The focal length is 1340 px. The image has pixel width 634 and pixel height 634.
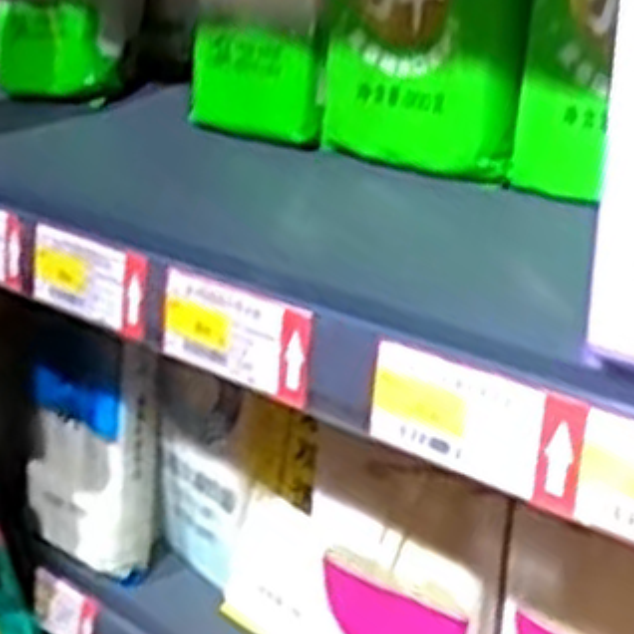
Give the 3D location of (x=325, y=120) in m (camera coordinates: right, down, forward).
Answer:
(0.004, -0.098, 0.664)

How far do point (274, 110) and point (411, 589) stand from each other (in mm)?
252

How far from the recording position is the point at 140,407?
86.9 centimetres

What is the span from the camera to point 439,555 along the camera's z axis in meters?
0.669

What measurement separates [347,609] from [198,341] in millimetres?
197

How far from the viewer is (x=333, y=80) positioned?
0.656 metres

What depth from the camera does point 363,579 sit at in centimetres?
69.3

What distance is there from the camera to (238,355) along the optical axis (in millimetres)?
568

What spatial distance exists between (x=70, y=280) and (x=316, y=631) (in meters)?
0.233

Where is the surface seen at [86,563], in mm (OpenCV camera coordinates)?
(-157, 168, 921)

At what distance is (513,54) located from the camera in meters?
0.573

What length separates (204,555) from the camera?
34.71 inches

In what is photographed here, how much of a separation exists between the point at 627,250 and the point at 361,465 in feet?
0.954

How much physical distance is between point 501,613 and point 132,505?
12.34 inches

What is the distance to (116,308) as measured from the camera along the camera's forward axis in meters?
0.641

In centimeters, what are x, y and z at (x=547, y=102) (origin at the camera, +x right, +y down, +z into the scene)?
(9.8, -9.1, 56.7)

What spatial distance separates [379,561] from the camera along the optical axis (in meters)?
0.681

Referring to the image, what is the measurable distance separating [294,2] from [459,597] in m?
0.308
